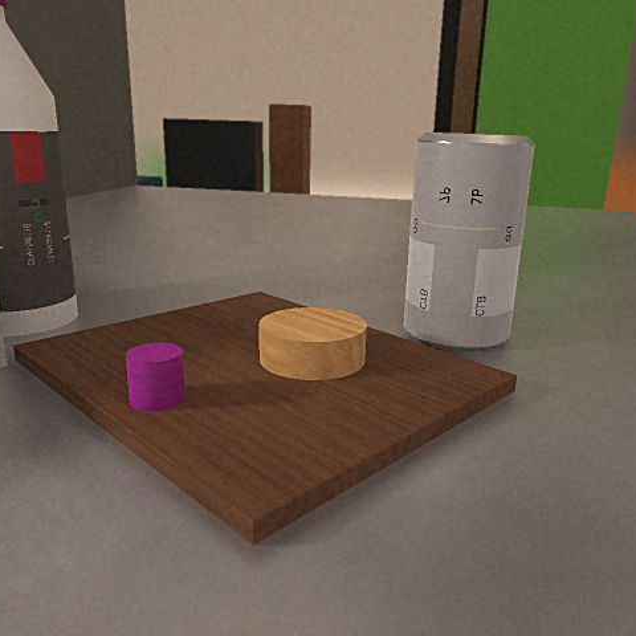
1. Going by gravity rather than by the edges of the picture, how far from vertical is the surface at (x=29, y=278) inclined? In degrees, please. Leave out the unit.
0
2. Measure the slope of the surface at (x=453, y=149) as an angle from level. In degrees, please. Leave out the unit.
88
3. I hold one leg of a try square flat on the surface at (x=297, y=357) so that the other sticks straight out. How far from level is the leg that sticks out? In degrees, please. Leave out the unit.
0
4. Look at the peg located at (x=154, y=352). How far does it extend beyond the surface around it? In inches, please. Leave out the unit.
0.9
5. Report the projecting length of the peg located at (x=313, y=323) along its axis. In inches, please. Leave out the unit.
0.8
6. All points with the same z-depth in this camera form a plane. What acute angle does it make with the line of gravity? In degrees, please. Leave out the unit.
18
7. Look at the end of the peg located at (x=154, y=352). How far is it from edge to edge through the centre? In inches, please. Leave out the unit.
0.9
